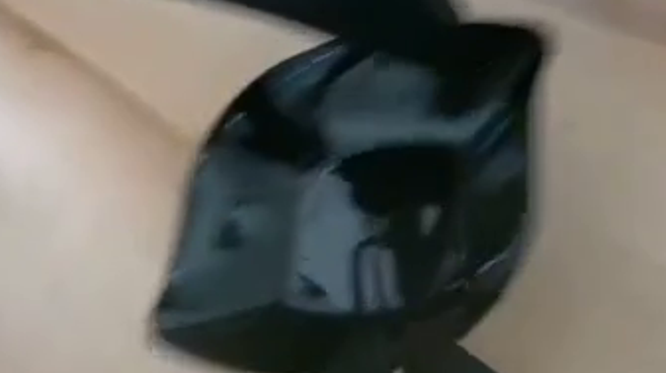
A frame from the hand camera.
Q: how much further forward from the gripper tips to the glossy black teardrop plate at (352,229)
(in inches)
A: 1.3 inches.
